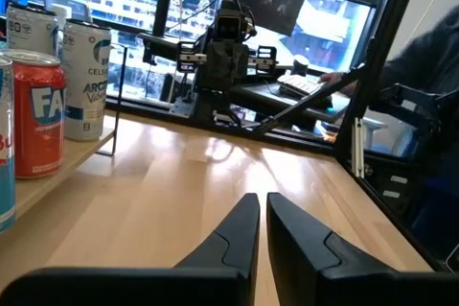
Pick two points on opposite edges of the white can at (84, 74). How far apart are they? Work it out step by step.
Physical size ≈ 15.5 cm
Opposite edges: (80, 140), (88, 23)
Size in the image = sqrt((88 - 80)^2 + (140 - 23)^2) = 117 px
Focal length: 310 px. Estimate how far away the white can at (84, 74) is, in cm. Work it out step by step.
Distance = focal length * physical size / size in the image = 310 * 15.5 / 117 = 41.1 cm
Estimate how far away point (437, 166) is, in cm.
82.5
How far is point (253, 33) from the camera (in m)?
0.590
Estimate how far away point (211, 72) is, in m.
0.551
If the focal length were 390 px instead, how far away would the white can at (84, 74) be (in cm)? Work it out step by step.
Distance = focal length * physical size / size in the image = 390 * 15.5 / 117 = 51.7 cm
